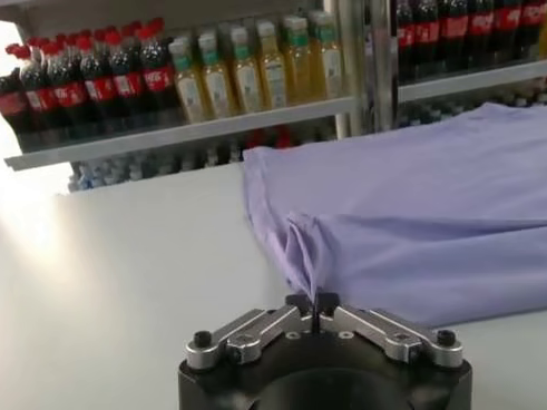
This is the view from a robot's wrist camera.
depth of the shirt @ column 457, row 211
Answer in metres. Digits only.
0.299
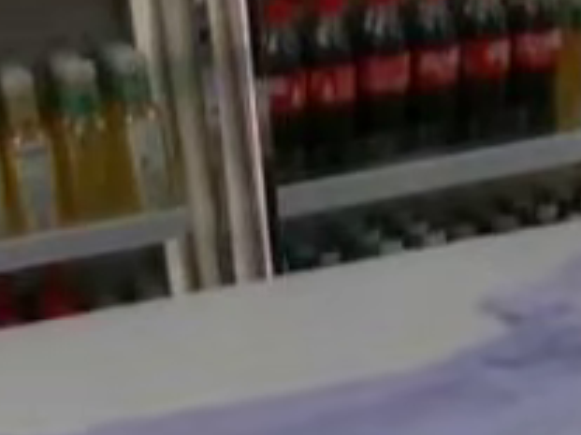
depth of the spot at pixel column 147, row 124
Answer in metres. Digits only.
1.171
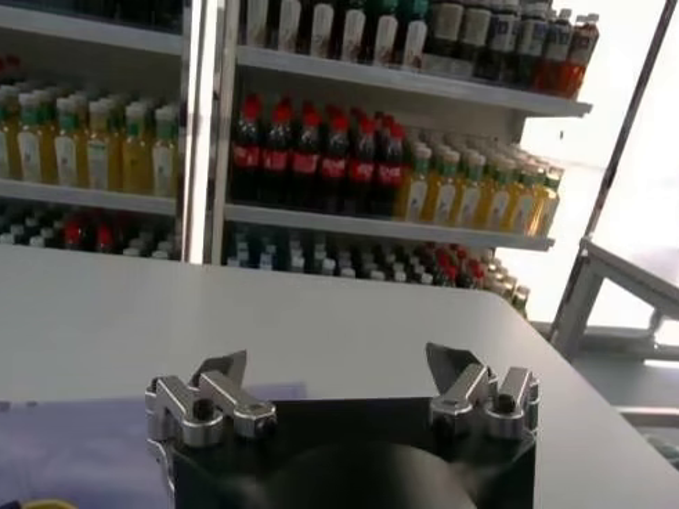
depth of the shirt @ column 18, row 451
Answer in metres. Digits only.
0.287
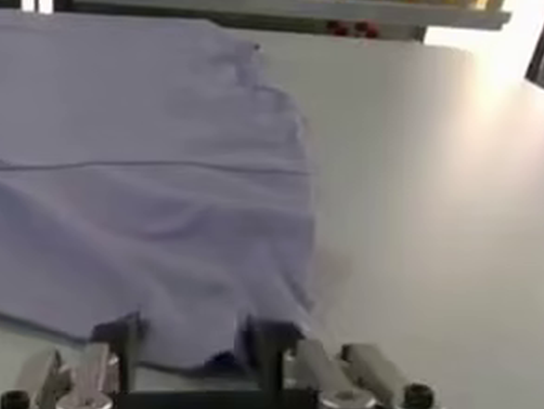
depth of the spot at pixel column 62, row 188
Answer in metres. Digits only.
0.301
